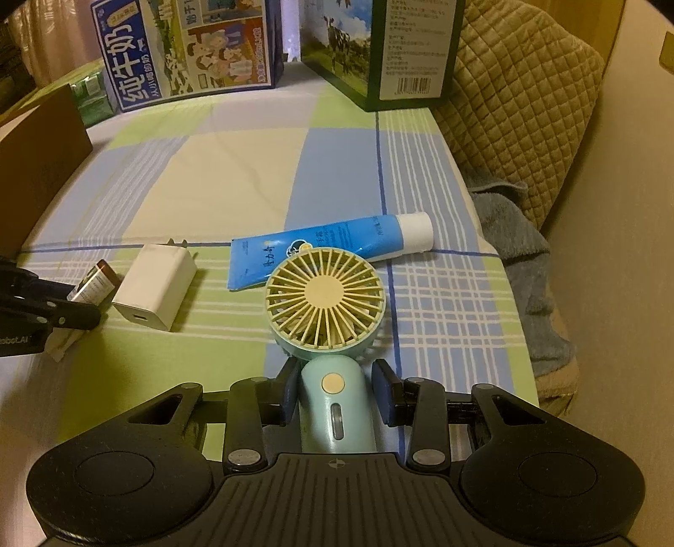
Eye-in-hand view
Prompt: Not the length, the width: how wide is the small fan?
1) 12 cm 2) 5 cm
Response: 2) 5 cm

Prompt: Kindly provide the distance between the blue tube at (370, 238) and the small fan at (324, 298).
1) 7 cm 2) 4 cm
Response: 1) 7 cm

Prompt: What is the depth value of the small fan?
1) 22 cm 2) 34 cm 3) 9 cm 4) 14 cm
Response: 4) 14 cm

